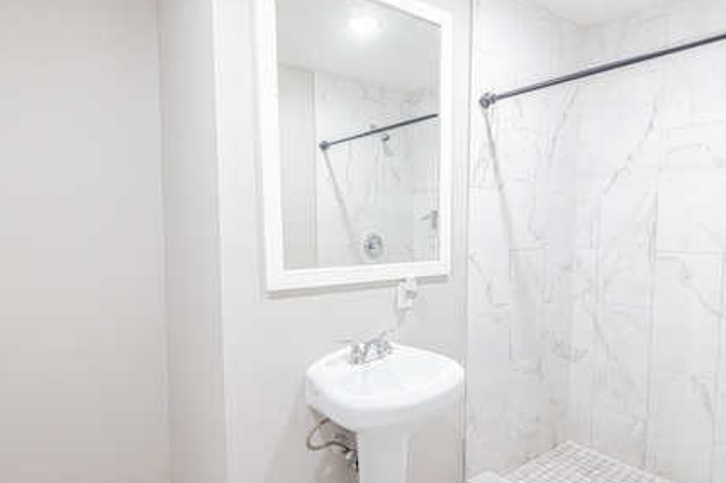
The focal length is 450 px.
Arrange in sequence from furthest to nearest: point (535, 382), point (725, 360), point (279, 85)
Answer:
point (535, 382) > point (725, 360) > point (279, 85)

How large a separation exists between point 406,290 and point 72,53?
1.55 meters

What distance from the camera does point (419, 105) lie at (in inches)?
73.9

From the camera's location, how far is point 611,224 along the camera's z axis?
2316mm

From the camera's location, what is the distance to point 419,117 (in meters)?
1.87

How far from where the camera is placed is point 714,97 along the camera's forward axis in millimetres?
1928

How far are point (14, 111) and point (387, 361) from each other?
162cm

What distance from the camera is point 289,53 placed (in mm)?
1553

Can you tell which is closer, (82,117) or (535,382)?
(82,117)

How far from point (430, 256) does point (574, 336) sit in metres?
1.24

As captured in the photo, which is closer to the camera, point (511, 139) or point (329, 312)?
point (329, 312)

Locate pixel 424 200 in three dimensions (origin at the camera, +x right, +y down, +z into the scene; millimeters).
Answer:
(274, -166, 1888)

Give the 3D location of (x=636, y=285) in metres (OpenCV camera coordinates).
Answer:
(1.46, 0.24, 2.20)

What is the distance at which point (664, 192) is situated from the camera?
2.10m

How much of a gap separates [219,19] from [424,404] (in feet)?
4.26

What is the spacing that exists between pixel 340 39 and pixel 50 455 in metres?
1.93

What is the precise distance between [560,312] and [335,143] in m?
1.62

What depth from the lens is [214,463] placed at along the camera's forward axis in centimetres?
151

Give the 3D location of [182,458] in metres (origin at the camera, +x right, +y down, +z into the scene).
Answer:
(-0.73, 0.90, 1.87)

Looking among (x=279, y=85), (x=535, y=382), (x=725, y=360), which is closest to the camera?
(x=279, y=85)

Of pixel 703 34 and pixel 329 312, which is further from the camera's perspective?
pixel 703 34

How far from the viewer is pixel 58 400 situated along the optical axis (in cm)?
185

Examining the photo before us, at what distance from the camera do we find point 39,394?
1822mm
